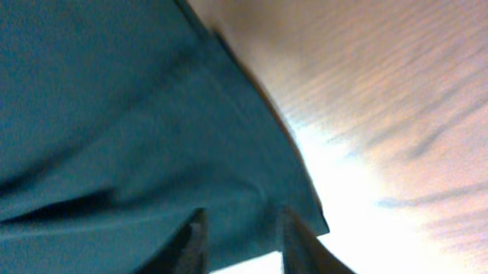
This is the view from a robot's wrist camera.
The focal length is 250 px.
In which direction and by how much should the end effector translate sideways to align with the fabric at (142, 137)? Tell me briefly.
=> Just about 6.9 cm left.
